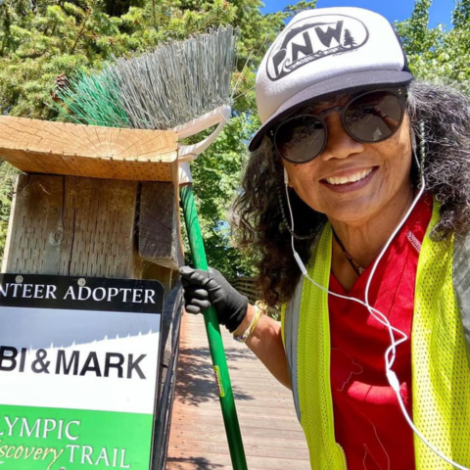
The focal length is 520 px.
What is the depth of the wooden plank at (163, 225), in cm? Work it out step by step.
Edge pixels: (159, 182), (161, 266)
Physical size ~ 9.2 cm
Size in the image = sqrt((161 - 159)**2 + (266 - 182)**2) = 84 px
Distance from the camera = focal length * physical size / size in the image = 520 * 9.2 / 84 = 57.0 cm
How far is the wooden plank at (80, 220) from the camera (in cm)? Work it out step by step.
Edge pixels: (7, 226), (135, 226)
Physical size ~ 13.8 cm
Size in the image = 135 - 7 = 128 px
Distance from the camera = focal length * physical size / size in the image = 520 * 13.8 / 128 = 56.1 cm
